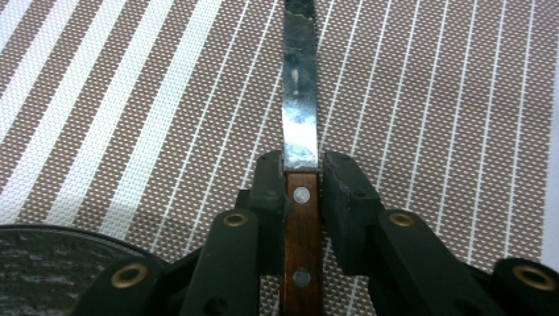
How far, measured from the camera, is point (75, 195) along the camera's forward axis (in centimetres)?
11.5

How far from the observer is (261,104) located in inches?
4.82

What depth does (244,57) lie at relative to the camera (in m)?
0.128

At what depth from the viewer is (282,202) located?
0.242 feet

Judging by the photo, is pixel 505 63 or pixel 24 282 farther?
pixel 505 63

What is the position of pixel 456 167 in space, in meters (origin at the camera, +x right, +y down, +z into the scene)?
(0.071, 0.004, 0.114)

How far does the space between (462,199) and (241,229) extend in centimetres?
9.2

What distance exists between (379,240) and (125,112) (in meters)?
0.113

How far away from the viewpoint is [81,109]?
0.125 m

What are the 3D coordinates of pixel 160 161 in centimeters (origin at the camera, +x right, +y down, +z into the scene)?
(-4.9, 0.2, 11.8)

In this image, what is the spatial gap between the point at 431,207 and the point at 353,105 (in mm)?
51

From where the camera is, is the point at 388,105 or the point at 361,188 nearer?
the point at 361,188

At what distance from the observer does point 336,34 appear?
0.130 m

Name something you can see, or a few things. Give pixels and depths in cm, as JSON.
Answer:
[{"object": "brown striped placemat", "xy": [429, 99], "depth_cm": 12.1}, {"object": "riveted wooden handle", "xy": [302, 223], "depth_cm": 8.7}, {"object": "steel blade", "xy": [299, 99], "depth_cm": 10.0}]

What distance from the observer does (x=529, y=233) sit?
10.8cm

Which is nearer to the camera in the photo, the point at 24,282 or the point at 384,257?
the point at 384,257

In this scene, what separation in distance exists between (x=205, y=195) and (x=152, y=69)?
0.208ft

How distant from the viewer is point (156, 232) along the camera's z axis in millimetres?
111
